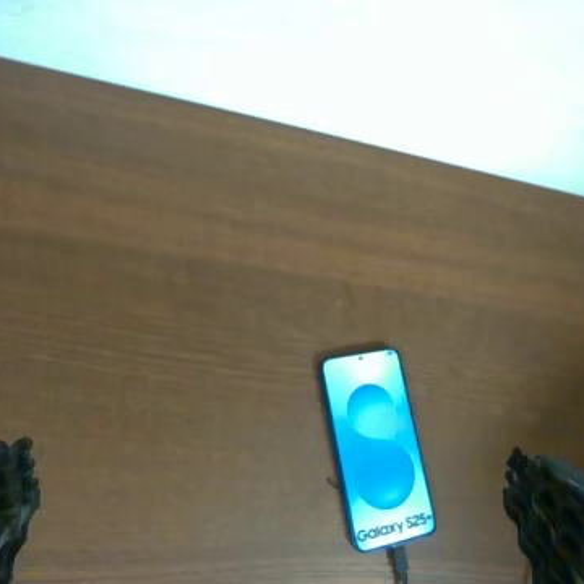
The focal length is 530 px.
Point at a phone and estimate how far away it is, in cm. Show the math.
Position in the image: (386, 495)
Opposite edges: (360, 353), (396, 544)
Size in the image = √((396 − 360)² + (544 − 353)²) = 194 px
Physical size ≈ 15.9 cm
Distance from the camera = focal length × physical size / size in the image = 530 × 15.9 / 194 = 43.4 cm
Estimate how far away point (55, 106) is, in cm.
45.0
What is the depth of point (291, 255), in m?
0.48
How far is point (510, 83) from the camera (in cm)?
43.3
